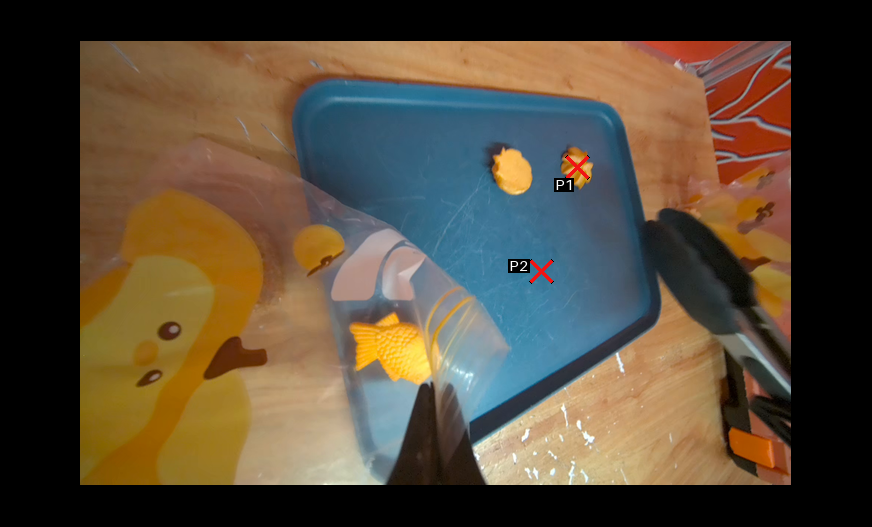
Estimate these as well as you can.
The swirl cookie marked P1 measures three centimetres across.
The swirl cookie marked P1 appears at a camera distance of twenty-seven centimetres.
